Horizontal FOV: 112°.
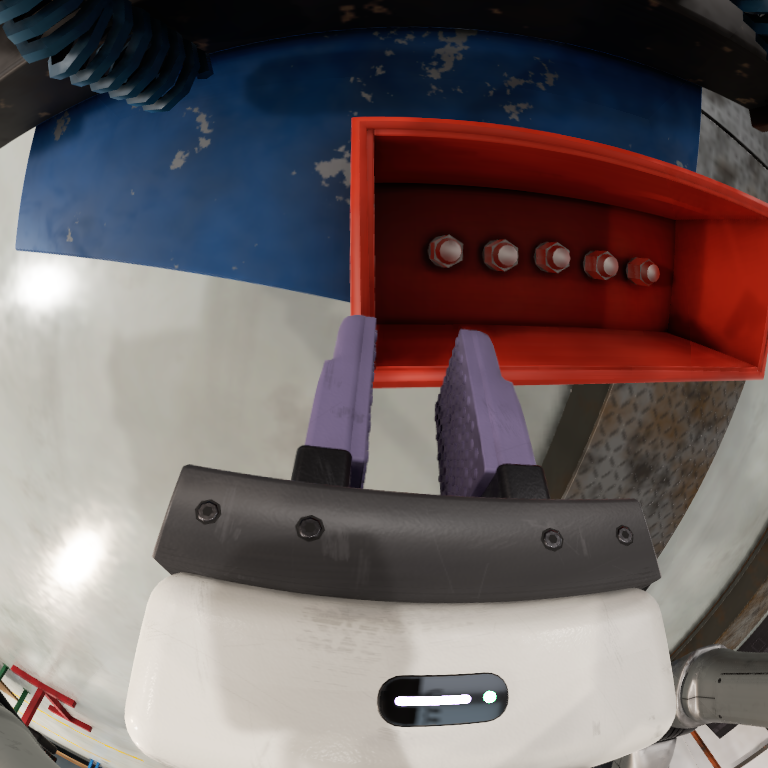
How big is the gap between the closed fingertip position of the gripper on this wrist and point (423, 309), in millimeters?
155

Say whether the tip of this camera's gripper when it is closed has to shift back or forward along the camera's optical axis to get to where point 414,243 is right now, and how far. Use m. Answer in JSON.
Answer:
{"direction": "forward", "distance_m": 0.131}

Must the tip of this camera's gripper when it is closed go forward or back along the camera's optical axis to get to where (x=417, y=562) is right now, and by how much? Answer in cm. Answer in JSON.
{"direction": "back", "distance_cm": 7.3}

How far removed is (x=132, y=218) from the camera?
248 millimetres

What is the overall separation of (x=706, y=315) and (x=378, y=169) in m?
0.27

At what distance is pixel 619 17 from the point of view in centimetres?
15.1

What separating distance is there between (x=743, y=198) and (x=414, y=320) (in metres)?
0.24

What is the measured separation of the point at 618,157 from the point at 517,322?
15.3 cm

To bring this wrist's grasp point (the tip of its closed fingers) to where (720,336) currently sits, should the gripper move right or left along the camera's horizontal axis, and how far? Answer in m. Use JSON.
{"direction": "right", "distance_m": 0.248}

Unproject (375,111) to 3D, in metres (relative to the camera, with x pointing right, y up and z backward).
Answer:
(-0.006, 0.195, -0.233)

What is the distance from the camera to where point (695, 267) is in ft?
0.79

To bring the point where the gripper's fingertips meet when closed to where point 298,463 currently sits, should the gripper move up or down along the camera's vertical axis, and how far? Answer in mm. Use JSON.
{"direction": "down", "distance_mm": 21}

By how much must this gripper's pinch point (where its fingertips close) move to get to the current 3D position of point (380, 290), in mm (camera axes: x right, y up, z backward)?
(-11, 61, -141)

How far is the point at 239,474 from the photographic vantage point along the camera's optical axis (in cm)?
6.6

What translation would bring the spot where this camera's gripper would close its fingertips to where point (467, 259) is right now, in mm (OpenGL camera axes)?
(51, 83, -135)

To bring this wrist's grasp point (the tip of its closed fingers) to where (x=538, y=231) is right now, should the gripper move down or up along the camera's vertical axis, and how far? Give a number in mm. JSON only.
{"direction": "up", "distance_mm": 108}

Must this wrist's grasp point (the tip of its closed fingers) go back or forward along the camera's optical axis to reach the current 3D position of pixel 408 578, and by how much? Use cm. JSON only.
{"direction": "back", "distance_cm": 7.5}

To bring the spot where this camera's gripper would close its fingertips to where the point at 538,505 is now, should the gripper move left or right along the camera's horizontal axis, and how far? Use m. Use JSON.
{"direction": "right", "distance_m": 0.021}

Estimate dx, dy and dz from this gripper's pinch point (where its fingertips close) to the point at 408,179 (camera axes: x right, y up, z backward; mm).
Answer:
(8, 130, -104)

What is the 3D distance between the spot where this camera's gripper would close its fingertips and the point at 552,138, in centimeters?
12.4
